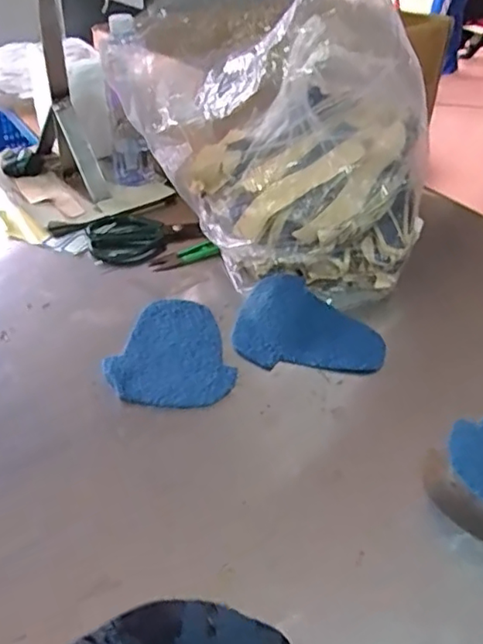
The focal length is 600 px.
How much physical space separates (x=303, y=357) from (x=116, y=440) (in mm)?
211

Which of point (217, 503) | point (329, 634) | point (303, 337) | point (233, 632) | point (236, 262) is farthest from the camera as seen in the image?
point (236, 262)

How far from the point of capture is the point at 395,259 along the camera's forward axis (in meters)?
0.713

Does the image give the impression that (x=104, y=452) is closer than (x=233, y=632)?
No

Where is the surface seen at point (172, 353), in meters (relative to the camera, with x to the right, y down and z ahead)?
(-0.072, 0.032, 0.617)

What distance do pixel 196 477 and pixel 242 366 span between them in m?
0.147

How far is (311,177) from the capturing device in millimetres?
674

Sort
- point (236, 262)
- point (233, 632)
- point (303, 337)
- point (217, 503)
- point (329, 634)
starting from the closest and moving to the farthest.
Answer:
point (233, 632) → point (329, 634) → point (217, 503) → point (303, 337) → point (236, 262)

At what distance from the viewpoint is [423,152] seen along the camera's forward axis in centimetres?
71.3

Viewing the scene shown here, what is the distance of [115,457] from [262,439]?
5.07 inches

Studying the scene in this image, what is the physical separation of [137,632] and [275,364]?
1.539 ft

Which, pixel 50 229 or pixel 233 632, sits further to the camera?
pixel 50 229

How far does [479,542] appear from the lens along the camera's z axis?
0.480 m

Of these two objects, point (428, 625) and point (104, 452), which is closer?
point (428, 625)

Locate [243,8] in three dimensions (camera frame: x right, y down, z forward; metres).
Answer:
(0.002, -0.374, 0.702)

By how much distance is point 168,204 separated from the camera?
0.896m

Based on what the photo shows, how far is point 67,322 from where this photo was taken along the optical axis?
2.167 feet

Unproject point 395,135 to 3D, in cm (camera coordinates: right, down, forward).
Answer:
(17.6, -21.4, 69.3)

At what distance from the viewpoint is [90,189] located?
91.3cm

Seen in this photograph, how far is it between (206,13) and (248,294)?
0.348 meters

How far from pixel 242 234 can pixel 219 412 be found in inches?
9.24

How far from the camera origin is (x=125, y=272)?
744 millimetres

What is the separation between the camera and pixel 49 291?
70.7cm
